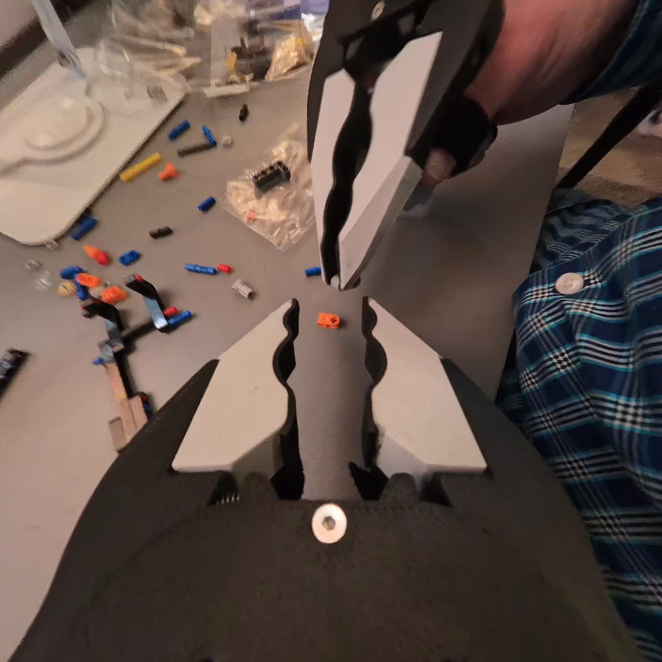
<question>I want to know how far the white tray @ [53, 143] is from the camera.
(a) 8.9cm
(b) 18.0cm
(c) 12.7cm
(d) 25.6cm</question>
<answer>(d)</answer>
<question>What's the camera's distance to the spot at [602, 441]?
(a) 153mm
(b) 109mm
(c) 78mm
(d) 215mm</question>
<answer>(b)</answer>
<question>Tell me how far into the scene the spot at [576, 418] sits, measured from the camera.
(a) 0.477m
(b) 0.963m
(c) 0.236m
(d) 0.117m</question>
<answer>(d)</answer>
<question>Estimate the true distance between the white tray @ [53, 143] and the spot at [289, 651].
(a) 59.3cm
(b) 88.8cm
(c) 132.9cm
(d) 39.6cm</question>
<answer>(d)</answer>
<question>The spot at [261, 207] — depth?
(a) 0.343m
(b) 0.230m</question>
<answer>(b)</answer>
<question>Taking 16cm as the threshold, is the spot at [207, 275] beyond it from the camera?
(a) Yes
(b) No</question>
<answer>(a)</answer>
